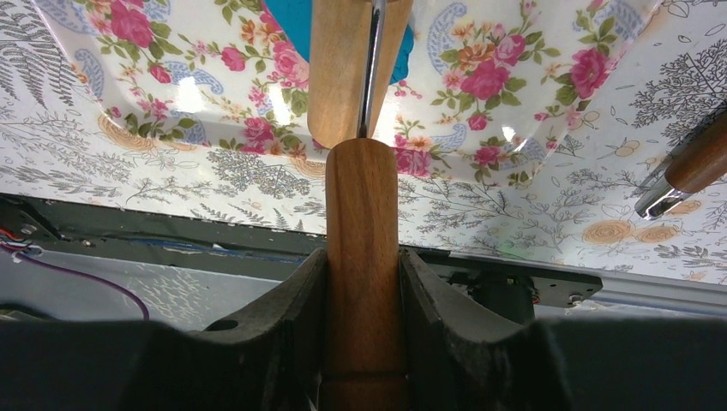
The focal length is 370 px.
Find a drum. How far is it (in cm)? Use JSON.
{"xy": [341, 69], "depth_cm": 17.1}
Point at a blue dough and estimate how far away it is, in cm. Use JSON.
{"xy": [290, 24], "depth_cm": 19.2}
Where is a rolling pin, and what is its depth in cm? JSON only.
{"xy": [362, 223], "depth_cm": 12.8}
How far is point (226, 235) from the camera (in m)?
0.398
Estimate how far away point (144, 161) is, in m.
0.310
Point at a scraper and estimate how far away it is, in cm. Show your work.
Location: (687, 167)
Opposite edges: (676, 158), (705, 188)
Apparent span = sqrt((705 - 676)**2 + (188 - 158)**2) = 42 px
Physical span ~ 2.5 cm
Distance = focal length * physical span / apparent span = 370 * 2.5 / 42 = 22.0 cm
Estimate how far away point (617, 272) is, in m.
0.380
